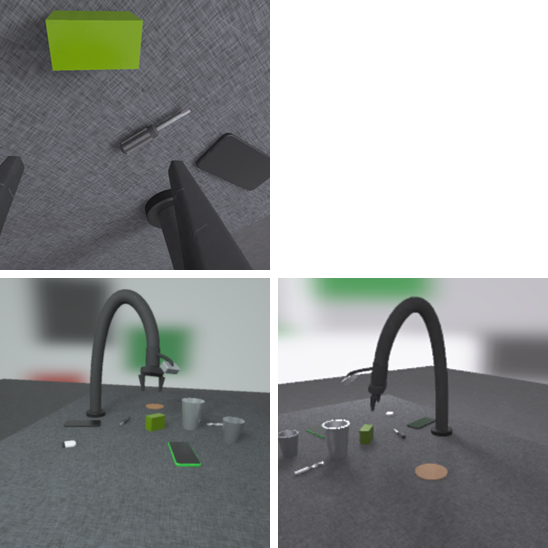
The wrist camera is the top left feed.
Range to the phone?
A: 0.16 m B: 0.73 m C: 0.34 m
C
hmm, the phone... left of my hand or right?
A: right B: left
A
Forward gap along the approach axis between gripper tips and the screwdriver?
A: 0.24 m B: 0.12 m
B
